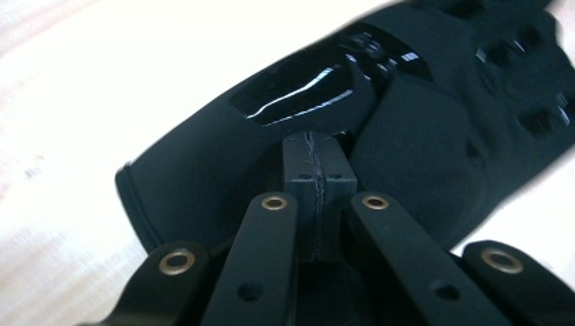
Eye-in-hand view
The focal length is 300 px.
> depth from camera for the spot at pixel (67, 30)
It's roughly 137 mm from the lens.
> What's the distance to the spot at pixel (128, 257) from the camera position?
Looks like 108 mm.
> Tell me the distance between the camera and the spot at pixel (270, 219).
Approximately 71 mm.
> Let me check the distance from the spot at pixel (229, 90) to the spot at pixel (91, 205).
Looks like 72 mm.
